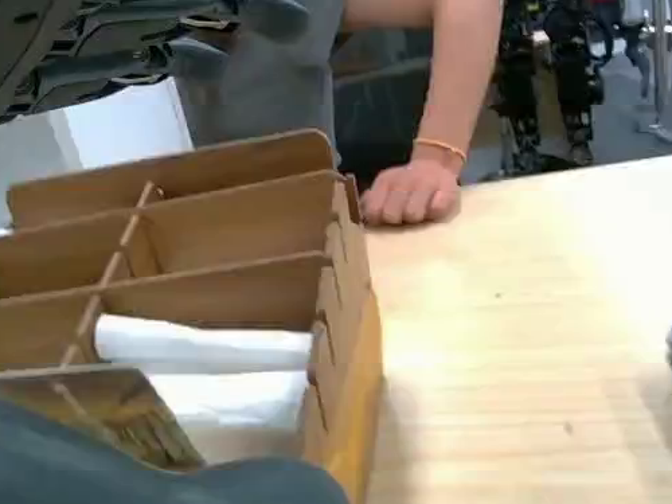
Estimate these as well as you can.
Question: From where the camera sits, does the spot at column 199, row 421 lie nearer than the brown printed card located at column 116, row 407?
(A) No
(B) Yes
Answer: A

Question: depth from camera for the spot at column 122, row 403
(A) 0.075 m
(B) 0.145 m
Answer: B

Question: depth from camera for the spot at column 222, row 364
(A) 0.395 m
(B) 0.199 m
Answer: B

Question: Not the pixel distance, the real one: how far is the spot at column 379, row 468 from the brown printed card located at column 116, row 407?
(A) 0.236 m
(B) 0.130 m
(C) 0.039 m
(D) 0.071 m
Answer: B

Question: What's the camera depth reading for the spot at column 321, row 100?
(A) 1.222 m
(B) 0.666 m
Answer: B

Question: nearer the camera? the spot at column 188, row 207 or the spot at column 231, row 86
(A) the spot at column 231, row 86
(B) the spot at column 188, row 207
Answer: B

